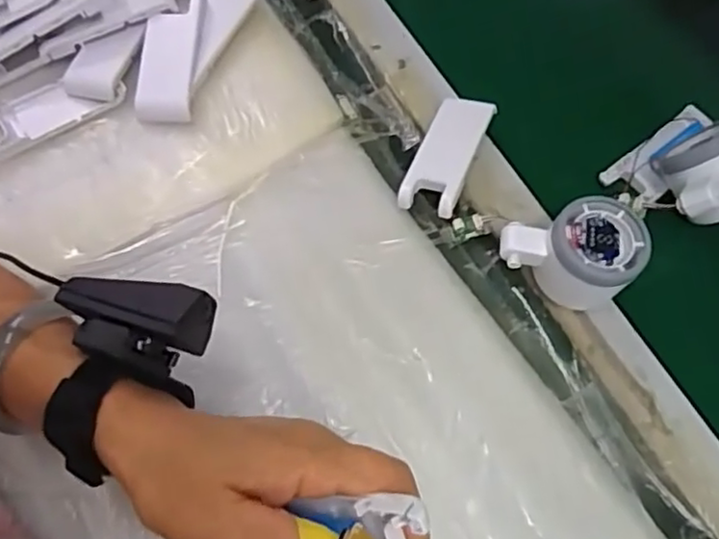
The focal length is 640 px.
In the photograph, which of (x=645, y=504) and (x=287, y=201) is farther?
(x=287, y=201)

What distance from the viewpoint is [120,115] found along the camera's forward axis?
1.486ft

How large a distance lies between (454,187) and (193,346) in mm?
212

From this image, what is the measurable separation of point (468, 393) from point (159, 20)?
340 mm

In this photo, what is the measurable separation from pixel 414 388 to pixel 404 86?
0.238 m

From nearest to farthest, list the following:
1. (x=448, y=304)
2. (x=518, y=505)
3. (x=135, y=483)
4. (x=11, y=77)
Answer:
(x=135, y=483) → (x=518, y=505) → (x=448, y=304) → (x=11, y=77)

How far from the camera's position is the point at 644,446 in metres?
0.386

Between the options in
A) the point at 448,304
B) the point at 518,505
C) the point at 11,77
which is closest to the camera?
the point at 518,505

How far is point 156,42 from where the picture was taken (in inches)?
18.21

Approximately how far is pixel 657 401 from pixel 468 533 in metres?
0.148

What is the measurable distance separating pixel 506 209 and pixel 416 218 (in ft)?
0.213

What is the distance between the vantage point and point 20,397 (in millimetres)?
297

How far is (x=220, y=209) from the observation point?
17.15 inches

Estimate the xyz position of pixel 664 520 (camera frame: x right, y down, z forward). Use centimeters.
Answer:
(17.5, 14.4, 36.7)

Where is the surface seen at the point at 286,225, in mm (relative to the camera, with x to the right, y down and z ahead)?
(-50, -30, 435)

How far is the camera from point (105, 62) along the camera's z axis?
457 millimetres

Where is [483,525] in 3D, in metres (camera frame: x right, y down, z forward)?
(0.071, 0.146, 0.366)

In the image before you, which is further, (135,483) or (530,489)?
(530,489)

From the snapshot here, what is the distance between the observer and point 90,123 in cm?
45.0

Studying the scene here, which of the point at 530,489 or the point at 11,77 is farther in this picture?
the point at 11,77

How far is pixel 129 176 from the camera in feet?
1.436

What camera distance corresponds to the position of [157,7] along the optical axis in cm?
46.4

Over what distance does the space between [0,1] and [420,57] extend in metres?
0.305
